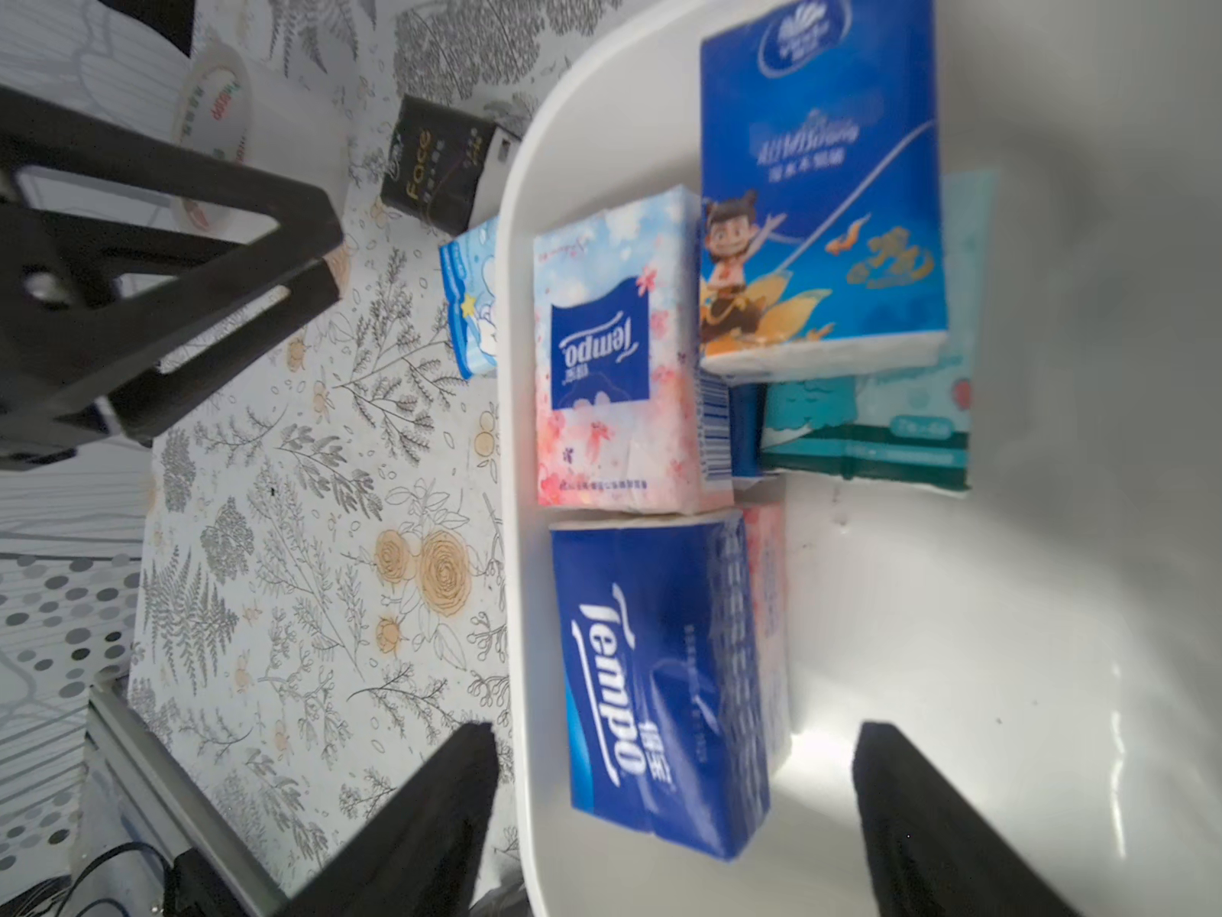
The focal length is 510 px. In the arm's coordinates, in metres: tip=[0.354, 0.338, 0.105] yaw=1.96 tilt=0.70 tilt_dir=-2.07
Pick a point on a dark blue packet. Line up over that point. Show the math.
Dark blue packet: at (655, 684)
Where the gripper would land: (747, 686)
Offset right in the image ≈ -0.017 m
Offset up in the image ≈ 0.001 m
Image right, in the arm's axes = (cos(yaw), sin(yaw)) = (cos(1.96), sin(1.96)) = (-0.379, 0.925)
Image up, in the arm's axes = (-sin(yaw), cos(yaw)) = (-0.925, -0.379)
Move = offset right × image right + offset up × image up = -0.017 × (-0.379, 0.925) + 0.001 × (-0.925, -0.379) = (0.006, -0.016) m
Goal = tip + move = (0.354, 0.338) + (0.006, -0.016) = (0.360, 0.322) m
Length of the move = √(0.006² + (-0.016)²) = 0.017 m
Lined up already (within 0.02 m)? 0.017 < 0.02, so yes
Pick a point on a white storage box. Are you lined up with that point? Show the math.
White storage box: at (1100, 555)
Where the gripper would land: (747, 686)
Offset right in the image ≈ 0.079 m
Offset up in the image ≈ 0.030 m
Image right, in the arm's axes = (cos(yaw), sin(yaw)) = (cos(1.96), sin(1.96)) = (-0.379, 0.925)
Image up, in the arm's axes = (-sin(yaw), cos(yaw)) = (-0.925, -0.379)
Move = offset right × image right + offset up × image up = 0.079 × (-0.379, 0.925) + 0.030 × (-0.925, -0.379) = (-0.058, 0.062) m
Goal = tip + move = (0.354, 0.338) + (-0.058, 0.062) = (0.296, 0.400) m
Length of the move = √((-0.058)² + 0.062²) = 0.085 m
Lined up (within 0.02 m)? 0.085 ≥ 0.02, so no
